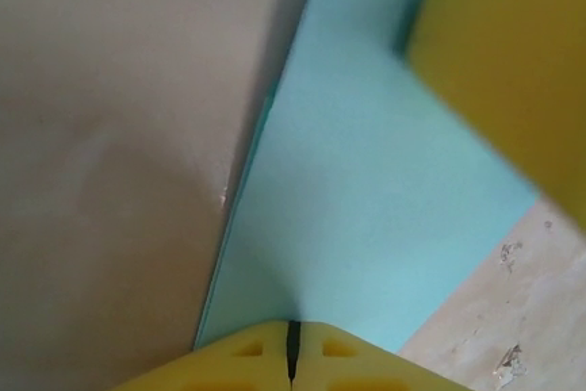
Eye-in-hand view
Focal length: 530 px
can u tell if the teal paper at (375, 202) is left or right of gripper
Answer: right
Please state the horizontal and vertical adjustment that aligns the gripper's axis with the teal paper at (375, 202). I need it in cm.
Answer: right: 1.5 centimeters / up: 2.2 centimeters
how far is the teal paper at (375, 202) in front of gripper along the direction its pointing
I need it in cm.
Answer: about 1.4 centimeters
